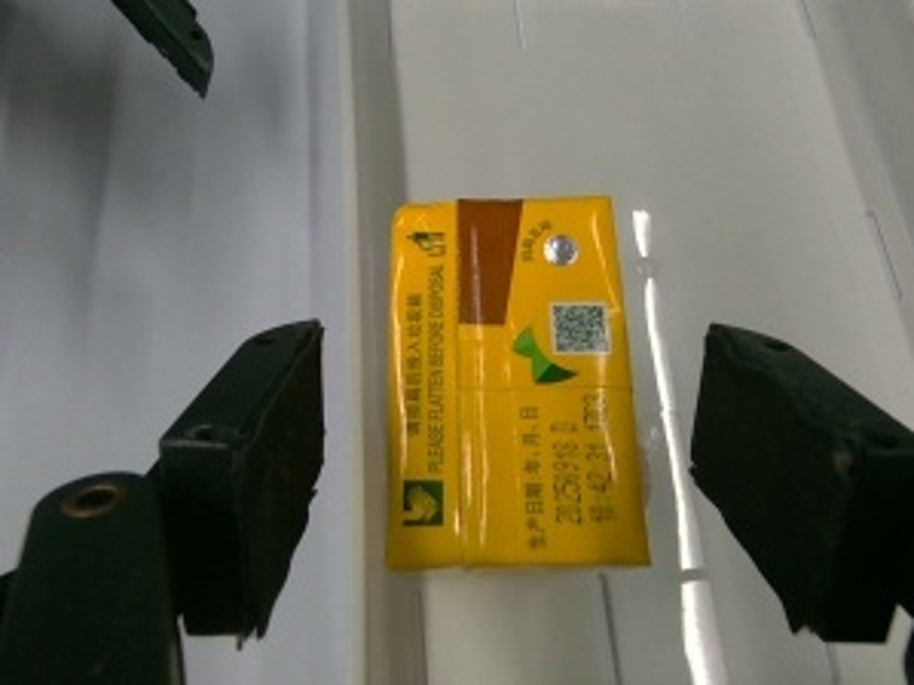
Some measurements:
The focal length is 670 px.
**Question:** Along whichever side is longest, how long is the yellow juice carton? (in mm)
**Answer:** 63

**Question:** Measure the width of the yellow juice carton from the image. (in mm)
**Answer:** 40

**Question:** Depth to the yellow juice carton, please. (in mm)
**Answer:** 109

